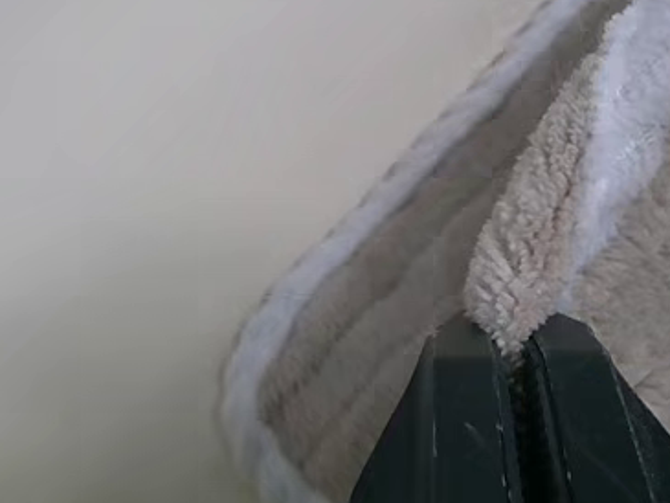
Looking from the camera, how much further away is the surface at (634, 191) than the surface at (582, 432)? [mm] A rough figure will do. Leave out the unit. 35
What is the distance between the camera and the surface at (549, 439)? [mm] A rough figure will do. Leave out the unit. 66
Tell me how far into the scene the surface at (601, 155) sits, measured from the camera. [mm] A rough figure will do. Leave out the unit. 95
